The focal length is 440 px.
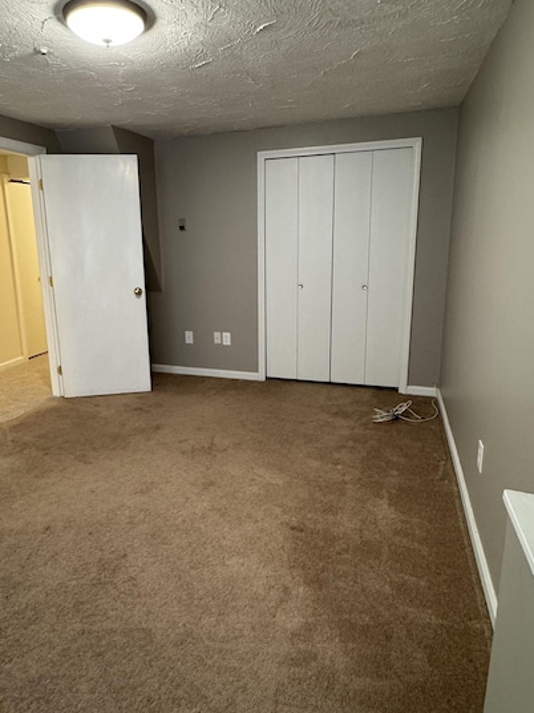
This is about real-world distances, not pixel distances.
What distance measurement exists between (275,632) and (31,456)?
6.37 feet

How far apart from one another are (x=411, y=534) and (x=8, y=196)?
4705mm

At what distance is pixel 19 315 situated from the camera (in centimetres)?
462

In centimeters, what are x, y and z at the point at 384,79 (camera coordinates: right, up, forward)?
(65, 157, 251)

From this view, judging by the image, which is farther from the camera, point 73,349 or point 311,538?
point 73,349

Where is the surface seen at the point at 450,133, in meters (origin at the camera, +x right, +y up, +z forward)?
(1.31, 1.63, 3.29)

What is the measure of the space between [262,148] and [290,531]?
299 centimetres

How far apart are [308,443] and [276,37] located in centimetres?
225

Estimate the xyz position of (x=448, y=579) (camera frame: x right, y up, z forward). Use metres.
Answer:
(0.70, -0.87, 1.89)

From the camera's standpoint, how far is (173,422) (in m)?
3.30

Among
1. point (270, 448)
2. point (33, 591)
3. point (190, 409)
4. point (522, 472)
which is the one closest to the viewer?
point (522, 472)

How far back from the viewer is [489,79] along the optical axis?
6.96ft

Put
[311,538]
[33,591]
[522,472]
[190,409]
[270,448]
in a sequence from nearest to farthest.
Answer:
[522,472]
[33,591]
[311,538]
[270,448]
[190,409]

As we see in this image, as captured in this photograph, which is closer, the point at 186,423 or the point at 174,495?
the point at 174,495

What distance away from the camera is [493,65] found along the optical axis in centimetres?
204

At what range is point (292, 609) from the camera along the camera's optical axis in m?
1.71

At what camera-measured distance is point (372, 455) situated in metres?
2.84

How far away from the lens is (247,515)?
7.35 feet

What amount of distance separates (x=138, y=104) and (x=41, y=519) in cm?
256

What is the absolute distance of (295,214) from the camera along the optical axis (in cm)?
376

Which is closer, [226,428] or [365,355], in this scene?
[226,428]

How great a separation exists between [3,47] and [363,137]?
8.36 feet

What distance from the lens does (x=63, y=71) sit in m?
2.11
